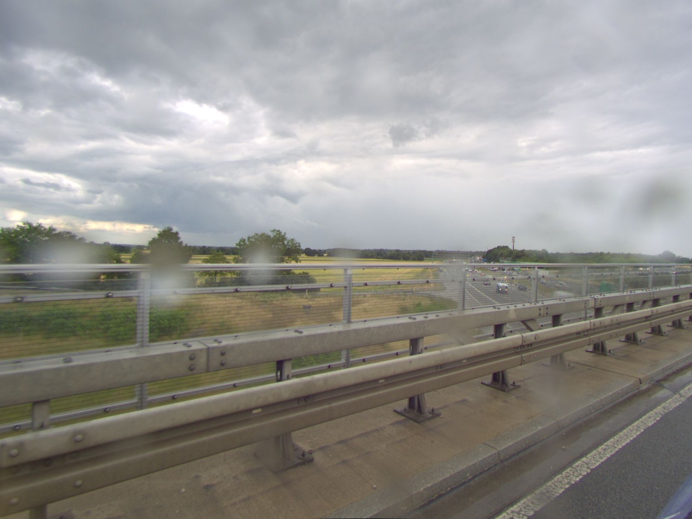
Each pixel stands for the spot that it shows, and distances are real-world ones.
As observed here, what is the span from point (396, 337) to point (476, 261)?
39624 mm

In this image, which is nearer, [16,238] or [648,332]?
[648,332]

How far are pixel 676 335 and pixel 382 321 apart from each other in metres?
45.5

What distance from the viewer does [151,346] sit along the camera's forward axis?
56.6 metres

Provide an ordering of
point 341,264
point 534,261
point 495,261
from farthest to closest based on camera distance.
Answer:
point 534,261 → point 495,261 → point 341,264

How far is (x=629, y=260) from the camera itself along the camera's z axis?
957 centimetres

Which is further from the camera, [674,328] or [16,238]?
[16,238]

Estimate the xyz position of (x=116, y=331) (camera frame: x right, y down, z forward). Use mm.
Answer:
(-31980, 9646, 61632)

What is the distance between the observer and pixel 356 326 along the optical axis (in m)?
54.6

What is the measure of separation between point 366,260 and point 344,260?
1.07 ft

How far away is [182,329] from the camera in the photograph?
59.5 m

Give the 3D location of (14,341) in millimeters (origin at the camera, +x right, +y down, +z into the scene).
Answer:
(-43849, 10439, 59080)

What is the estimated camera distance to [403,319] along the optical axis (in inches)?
2162

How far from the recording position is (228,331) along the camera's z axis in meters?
56.4

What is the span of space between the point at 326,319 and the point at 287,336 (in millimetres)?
12613

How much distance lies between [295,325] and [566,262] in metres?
48.4

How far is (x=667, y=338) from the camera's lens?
711 centimetres

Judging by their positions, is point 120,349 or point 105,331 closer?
point 120,349

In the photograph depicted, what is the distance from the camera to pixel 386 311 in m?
70.6

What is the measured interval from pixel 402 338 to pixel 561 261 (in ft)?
123

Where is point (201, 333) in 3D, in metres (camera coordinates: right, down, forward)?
(-18.97, 9.35, 57.70)

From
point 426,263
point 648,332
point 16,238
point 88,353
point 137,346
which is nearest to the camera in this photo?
point 426,263

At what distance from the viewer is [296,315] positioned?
64.7m
